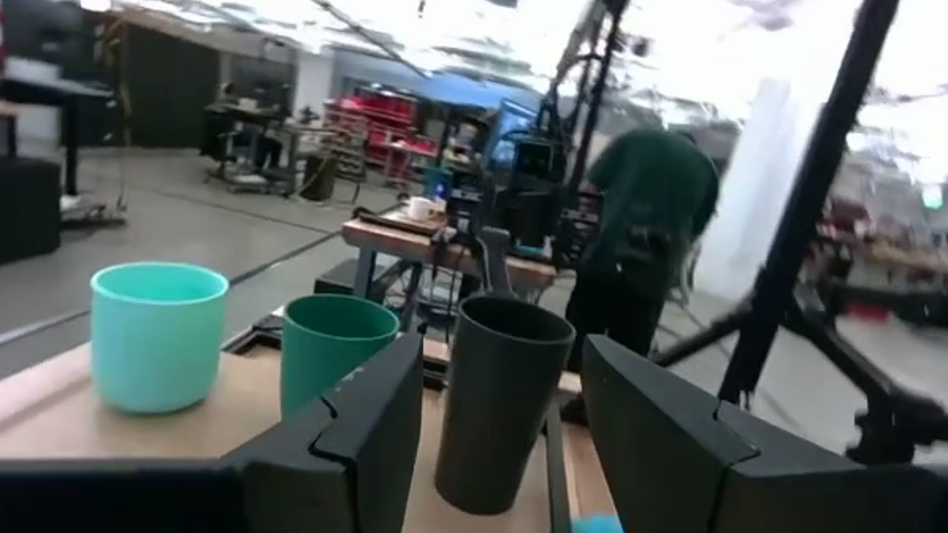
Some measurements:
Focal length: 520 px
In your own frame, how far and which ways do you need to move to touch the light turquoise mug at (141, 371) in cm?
22.3 centimeters to the left / 12.1 centimeters down / 19.5 centimeters forward.

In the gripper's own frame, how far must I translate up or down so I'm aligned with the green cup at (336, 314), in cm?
10.2 centimeters down.

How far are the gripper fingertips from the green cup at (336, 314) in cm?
28.4 centimeters.

